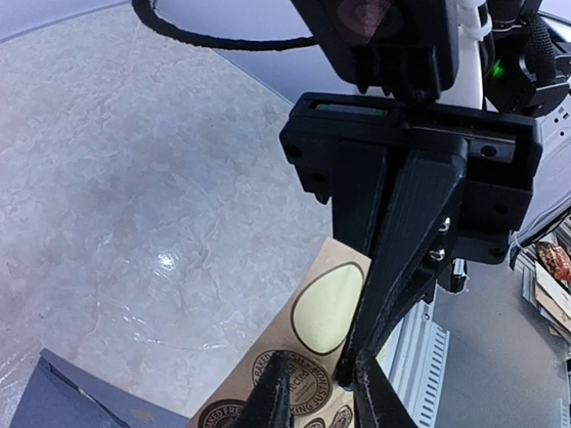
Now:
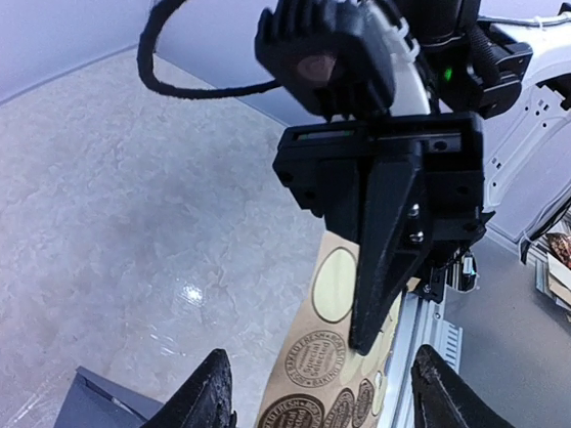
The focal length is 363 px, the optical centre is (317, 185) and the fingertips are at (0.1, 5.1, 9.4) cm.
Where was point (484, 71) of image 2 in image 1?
[541, 67]
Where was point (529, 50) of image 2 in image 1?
out of view
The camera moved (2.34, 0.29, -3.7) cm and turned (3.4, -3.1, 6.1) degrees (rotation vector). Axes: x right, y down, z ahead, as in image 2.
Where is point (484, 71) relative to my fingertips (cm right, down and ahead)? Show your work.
In image 1: (541, 67)
Lens distortion: too large to triangulate
Depth ≈ 21.4 cm
Right of the camera ≈ 11.1 cm
Down from the camera ≈ -7.5 cm
Offset = (right, down, depth) - fingertips = (11.1, -7.5, 21.4) - (0.1, 5.1, 9.4) = (11.0, -12.6, 12.0) cm
Would closing now pinch that exact spot? no
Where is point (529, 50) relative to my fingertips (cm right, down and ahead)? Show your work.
In image 1: out of view, so can't triangulate
Depth ≈ 23.5 cm
Right of the camera ≈ 16.5 cm
Down from the camera ≈ -10.5 cm
Offset = (right, down, depth) - fingertips = (16.5, -10.5, 23.5) - (0.1, 5.1, 9.4) = (16.4, -15.6, 14.1) cm
Would closing now pinch that exact spot? no
